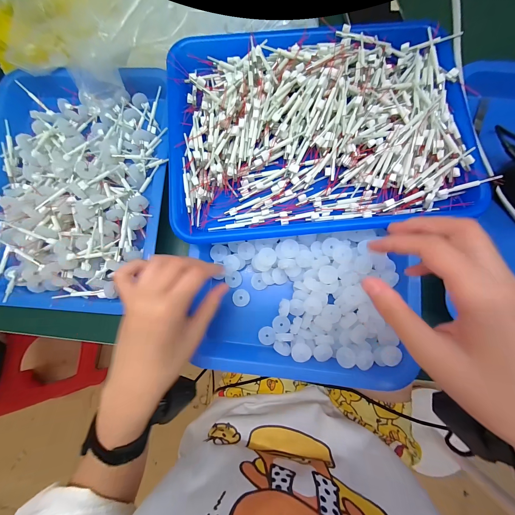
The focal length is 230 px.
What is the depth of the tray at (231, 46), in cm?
26.1
